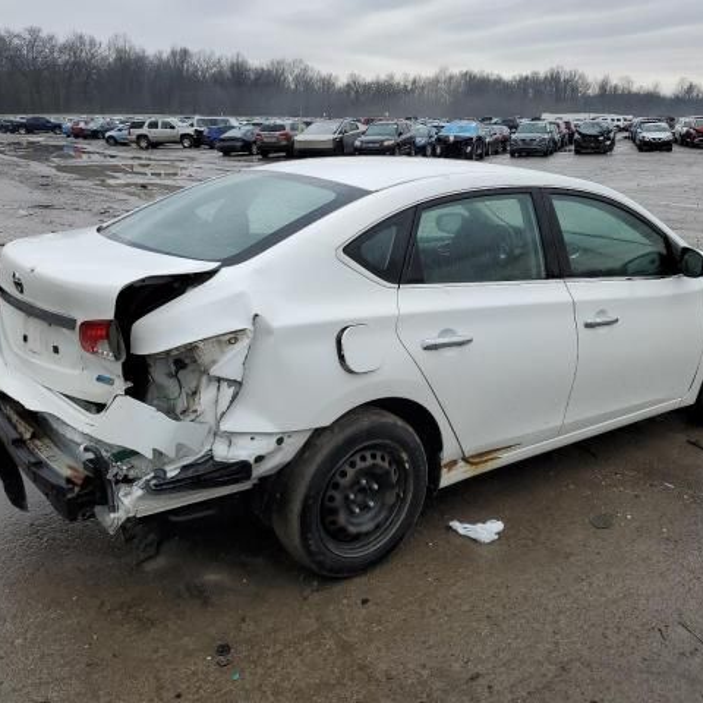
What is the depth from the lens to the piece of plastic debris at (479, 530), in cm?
378.3
